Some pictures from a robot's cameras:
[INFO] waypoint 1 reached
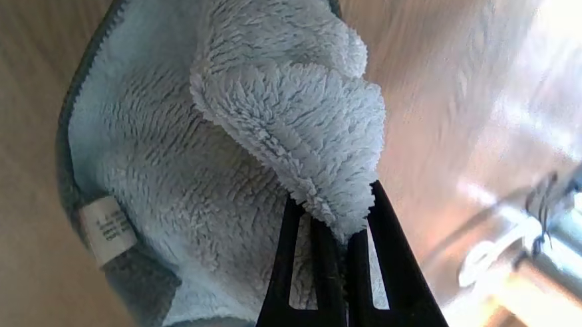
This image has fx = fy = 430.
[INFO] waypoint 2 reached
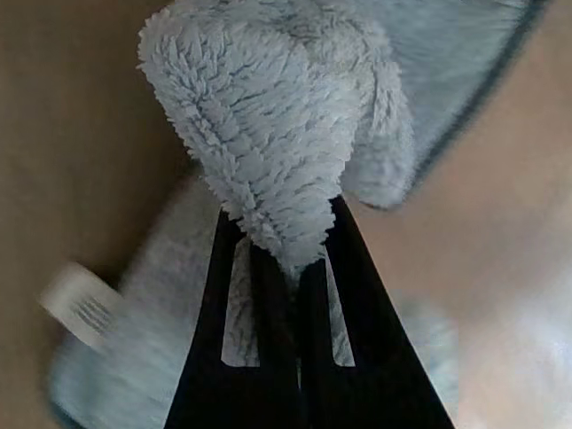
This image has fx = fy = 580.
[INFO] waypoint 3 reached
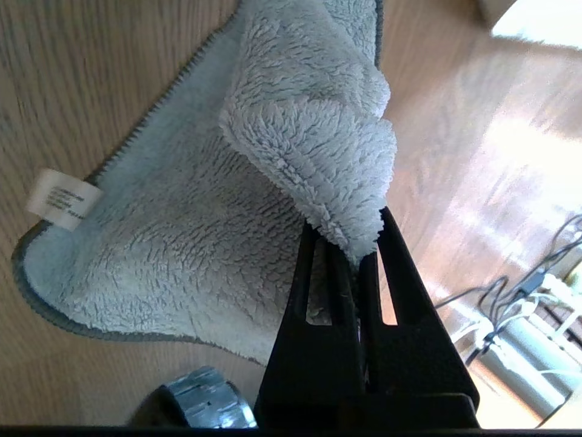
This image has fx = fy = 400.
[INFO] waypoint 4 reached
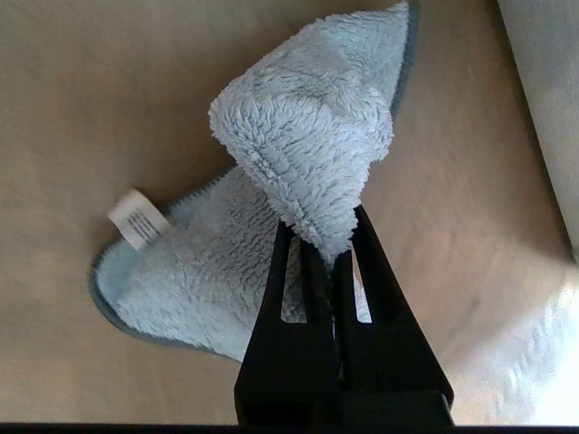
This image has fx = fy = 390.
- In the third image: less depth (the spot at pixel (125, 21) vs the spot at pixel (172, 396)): The spot at pixel (125, 21).
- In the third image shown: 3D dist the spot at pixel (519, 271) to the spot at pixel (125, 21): 44 inches.
